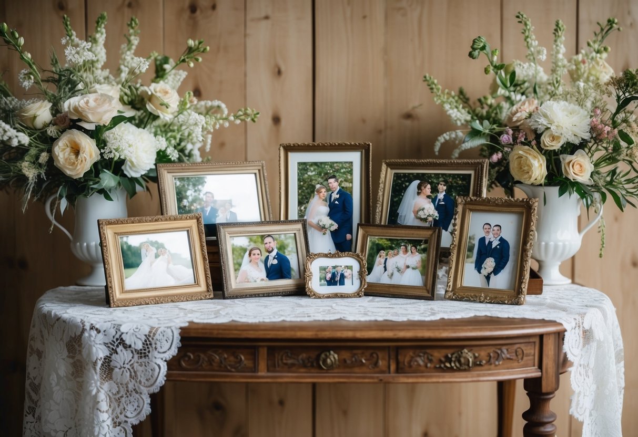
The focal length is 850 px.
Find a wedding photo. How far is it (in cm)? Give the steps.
Position in the image: (156, 260)
Edge pixels: (122, 261), (191, 259)
Apparent size = √((191 - 122)² + (261 - 259)²) = 69 px
Actual size ≈ 16.2 cm
Depth = focal length × actual size / apparent size = 850 × 16.2 / 69 = 199.6 cm
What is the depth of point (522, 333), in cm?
179.4
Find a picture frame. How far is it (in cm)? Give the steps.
Position in the image: (155, 259)
Edge pixels: (102, 257), (207, 263)
Apparent size = √((207 - 102)² + (263 - 257)²) = 105 px
Actual size ≈ 24.4 cm
Depth = focal length × actual size / apparent size = 850 × 24.4 / 105 = 197.5 cm
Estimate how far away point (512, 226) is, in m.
1.968
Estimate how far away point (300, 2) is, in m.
2.387
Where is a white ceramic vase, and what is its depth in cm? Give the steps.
Position in the image: (556, 230)
Edge pixels: (556, 187), (557, 284)
Apparent size = √((557 - 556)² + (284 - 187)²) = 97 px
Actual size ≈ 24.2 cm
Depth = focal length × actual size / apparent size = 850 × 24.2 / 97 = 212.1 cm
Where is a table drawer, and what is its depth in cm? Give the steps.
Position in the image: (464, 359)
Edge pixels: (397, 361), (533, 355)
Apparent size = √((533 - 397)² + (361 - 355)²) = 136 px
Actual size ≈ 29.0 cm
Depth = focal length × actual size / apparent size = 850 × 29.0 / 136 = 181.2 cm
